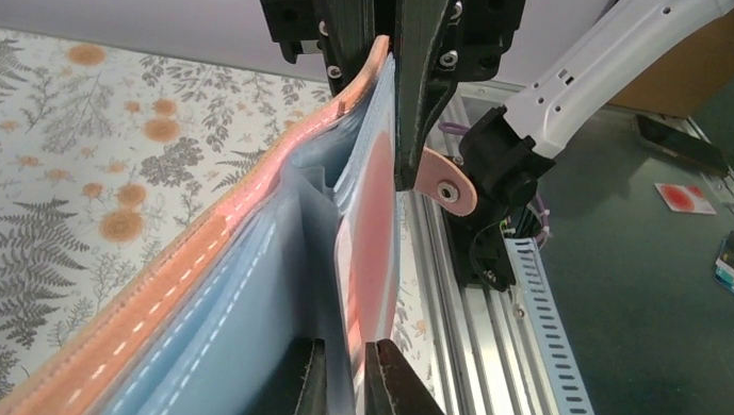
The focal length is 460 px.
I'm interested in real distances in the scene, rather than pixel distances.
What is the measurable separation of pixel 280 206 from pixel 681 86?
98.3cm

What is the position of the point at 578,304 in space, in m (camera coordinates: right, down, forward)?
(0.246, 0.113, 0.553)

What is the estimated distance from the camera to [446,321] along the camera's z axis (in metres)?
0.495

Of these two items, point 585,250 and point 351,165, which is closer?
point 351,165

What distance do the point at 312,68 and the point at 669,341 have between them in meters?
0.593

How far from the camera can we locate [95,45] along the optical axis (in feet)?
1.987

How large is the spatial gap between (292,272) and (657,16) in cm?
43.5

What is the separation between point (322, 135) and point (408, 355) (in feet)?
1.324

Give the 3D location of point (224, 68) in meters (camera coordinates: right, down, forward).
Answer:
(-0.206, -0.200, 0.648)

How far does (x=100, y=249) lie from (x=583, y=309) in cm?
52.8

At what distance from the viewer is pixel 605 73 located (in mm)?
418

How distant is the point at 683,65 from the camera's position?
81.0 cm

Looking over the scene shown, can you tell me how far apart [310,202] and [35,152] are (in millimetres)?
531

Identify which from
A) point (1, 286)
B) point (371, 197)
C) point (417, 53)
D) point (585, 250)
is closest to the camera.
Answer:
point (371, 197)

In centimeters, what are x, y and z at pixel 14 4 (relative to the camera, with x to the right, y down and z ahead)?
(-51.1, -29.4, 62.5)

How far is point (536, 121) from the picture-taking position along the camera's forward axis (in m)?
0.448

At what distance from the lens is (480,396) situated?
0.453 metres

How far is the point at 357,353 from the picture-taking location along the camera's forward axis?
0.095m

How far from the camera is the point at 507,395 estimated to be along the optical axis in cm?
45.9

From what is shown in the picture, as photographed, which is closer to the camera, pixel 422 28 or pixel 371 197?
pixel 371 197

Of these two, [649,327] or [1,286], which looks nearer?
[1,286]

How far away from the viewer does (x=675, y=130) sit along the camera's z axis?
0.847 m

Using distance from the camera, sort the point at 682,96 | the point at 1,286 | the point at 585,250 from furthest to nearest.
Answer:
1. the point at 682,96
2. the point at 585,250
3. the point at 1,286
